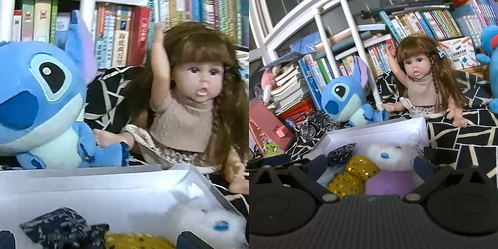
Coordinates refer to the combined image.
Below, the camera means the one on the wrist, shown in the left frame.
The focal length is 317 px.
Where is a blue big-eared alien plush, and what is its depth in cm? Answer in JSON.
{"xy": [24, 105], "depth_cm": 31.2}
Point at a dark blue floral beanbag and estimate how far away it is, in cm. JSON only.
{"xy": [64, 233], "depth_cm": 25.5}
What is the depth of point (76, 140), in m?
0.37
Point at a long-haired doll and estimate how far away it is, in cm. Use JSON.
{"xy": [197, 113], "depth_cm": 42.2}
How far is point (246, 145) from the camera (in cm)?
42.0
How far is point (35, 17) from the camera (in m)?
0.41
